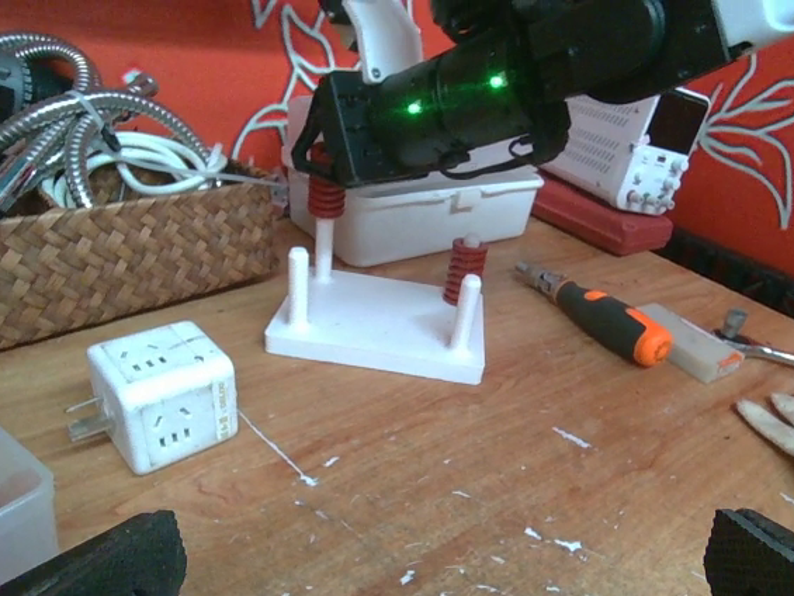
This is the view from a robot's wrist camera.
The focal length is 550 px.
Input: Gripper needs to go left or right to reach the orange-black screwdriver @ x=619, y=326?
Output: right
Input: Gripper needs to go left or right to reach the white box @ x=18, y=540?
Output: left
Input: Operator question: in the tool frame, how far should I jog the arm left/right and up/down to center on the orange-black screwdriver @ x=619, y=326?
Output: 144 millimeters right, 111 millimeters down
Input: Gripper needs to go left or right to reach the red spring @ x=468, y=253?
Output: right
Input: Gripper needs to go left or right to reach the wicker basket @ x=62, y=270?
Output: left
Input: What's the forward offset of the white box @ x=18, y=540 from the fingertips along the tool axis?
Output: 68 millimeters
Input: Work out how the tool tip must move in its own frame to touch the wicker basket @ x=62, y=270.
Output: 246 millimeters left, 36 millimeters down, 261 millimeters forward
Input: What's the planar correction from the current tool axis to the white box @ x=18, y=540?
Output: 149 millimeters left, 72 millimeters down
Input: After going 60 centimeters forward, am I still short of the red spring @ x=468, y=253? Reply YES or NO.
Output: NO
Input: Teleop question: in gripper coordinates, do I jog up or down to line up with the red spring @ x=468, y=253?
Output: down
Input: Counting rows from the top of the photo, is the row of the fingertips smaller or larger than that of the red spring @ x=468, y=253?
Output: larger
